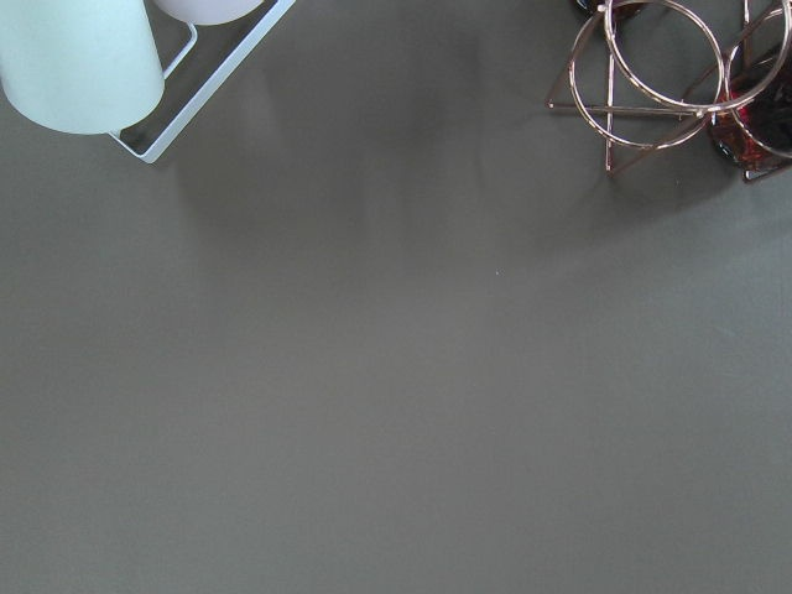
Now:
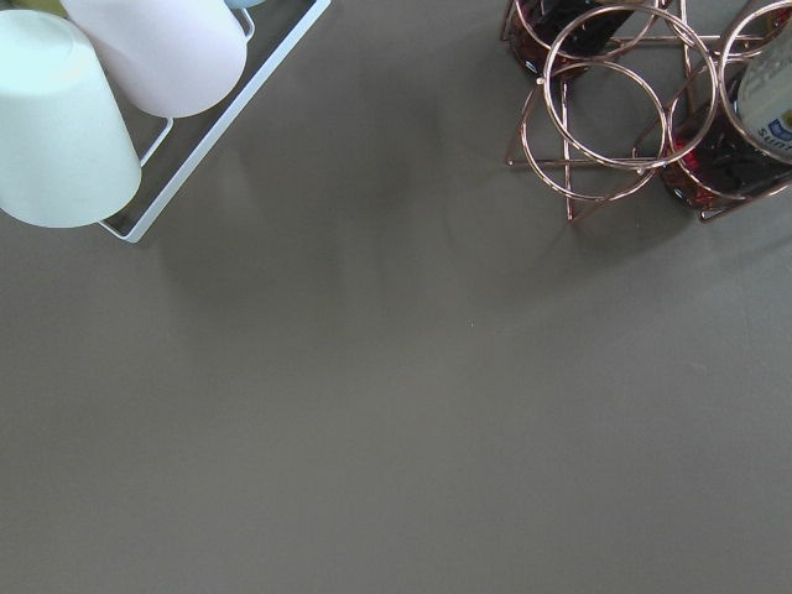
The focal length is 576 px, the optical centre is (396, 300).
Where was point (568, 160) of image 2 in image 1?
[611, 107]
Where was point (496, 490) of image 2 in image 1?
[508, 442]
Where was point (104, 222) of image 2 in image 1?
[120, 136]
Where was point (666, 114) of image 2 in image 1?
[724, 61]
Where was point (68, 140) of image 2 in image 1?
[91, 35]
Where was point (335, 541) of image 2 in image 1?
[342, 480]
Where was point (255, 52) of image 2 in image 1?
out of view
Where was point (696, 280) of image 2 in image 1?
[732, 243]
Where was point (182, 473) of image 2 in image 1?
[190, 402]
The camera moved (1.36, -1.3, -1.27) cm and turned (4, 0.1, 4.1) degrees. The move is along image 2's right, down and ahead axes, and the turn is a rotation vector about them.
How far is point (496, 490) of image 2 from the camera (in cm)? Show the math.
Match in image 1: (508, 442)
Lens distortion: small
Without the rotation = (508, 442) rotated by (-4, -0.1, -4.1) degrees = (521, 477)
Parallax in x = 521 - 496 = 25 px
Pixels from centre = 521 - 396 = 125 px
Depth = (focal length × move right - pixels from centre × move ahead) / parallax = (576 × 1.36 - 125 × (-1.27)) / 25 = (783.36 - (-158.75)) / 25 = 942.11 / 25 = 37.7 cm
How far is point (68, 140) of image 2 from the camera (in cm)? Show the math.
Match in image 1: (91, 35)
Lens distortion: small
Without the rotation = (91, 35) rotated by (-4, -0.1, -4.1) degrees = (82, 104)
Parallax in y = 104 - 140 = -36 px
Pixels from centre = 104 - 300 = -196 px
Depth = (focal length × move down - pixels from centre × move ahead) / parallax = (576 × (-1.3) - (-196) × (-1.27)) / (-36) = (-748.8 - 248.92) / (-36) = -997.72 / (-36) = 27.7 cm
